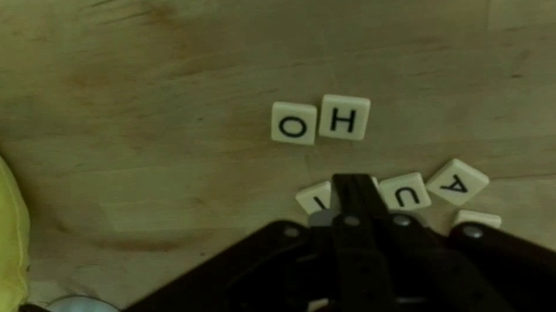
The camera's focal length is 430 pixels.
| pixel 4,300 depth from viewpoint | 23.0cm |
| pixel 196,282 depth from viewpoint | 9.8cm |
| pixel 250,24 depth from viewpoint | 16.0cm |
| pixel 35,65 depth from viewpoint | 18.8cm |
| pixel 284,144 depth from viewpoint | 19.3cm |
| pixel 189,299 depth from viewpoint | 9.3cm |
